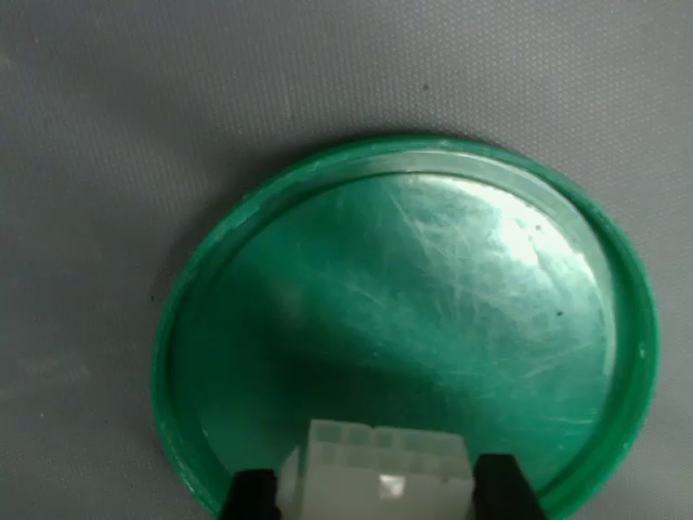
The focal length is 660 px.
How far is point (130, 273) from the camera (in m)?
0.138
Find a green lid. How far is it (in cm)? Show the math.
Position in the image: (400, 325)
Edges: (160, 323), (657, 331)
Span in pixels = √((657 - 160)² + (331 - 323)²) = 497 px
Actual span ≈ 10.4 cm
Depth = focal length × actual span / span in pixels = 660 × 10.4 / 497 = 13.8 cm
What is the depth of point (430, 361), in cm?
14.3
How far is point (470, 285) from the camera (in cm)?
13.7
